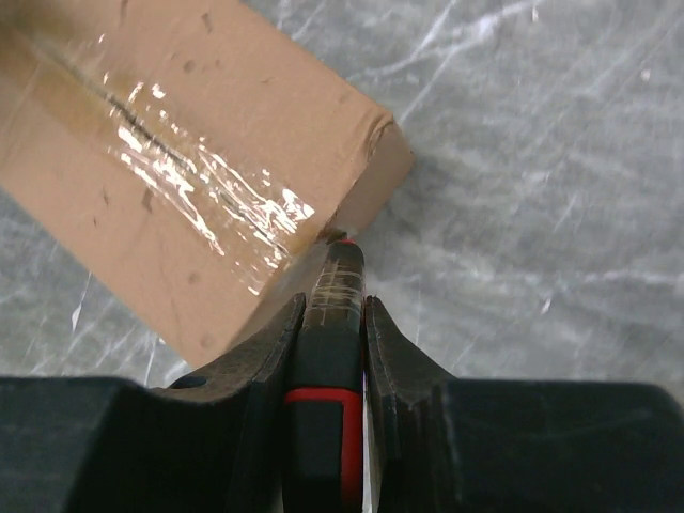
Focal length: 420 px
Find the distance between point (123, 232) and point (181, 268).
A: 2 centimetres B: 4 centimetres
B

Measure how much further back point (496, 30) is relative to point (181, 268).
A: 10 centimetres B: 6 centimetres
B

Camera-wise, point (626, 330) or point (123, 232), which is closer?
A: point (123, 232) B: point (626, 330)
A

